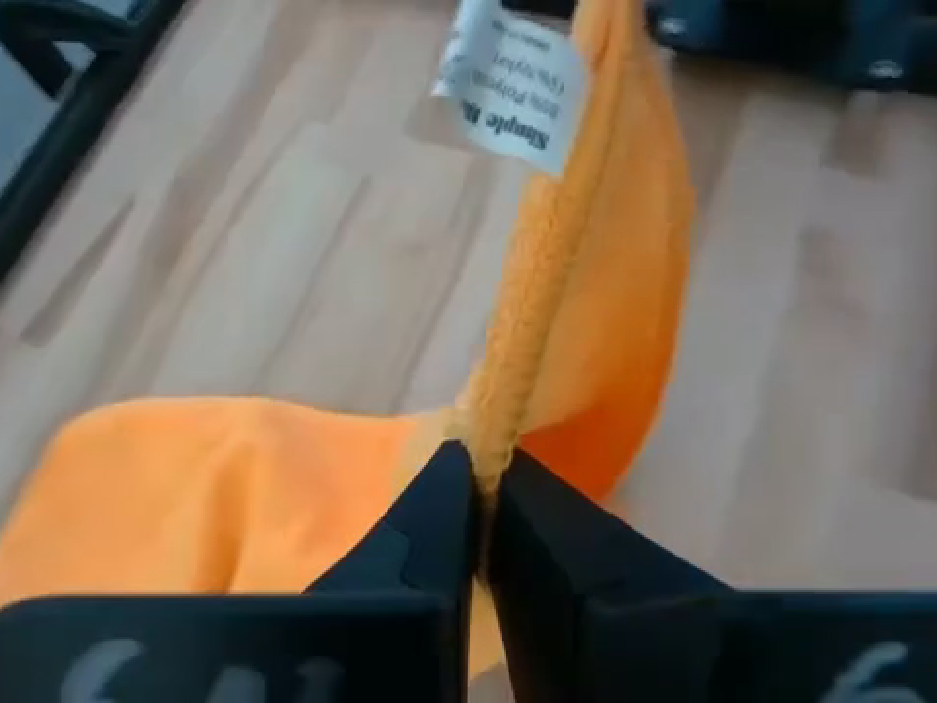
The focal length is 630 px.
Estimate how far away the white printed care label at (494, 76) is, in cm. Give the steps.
Real span ≈ 2.2 cm
Opposite edges: (442, 59), (579, 105)
Apparent span = sqrt((579 - 442)^2 + (105 - 59)^2) = 145 px
Depth = focal length * real span / apparent span = 630 * 2.2 / 145 = 9.6 cm
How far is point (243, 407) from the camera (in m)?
0.30
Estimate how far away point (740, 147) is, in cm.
31.5
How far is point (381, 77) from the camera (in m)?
0.36
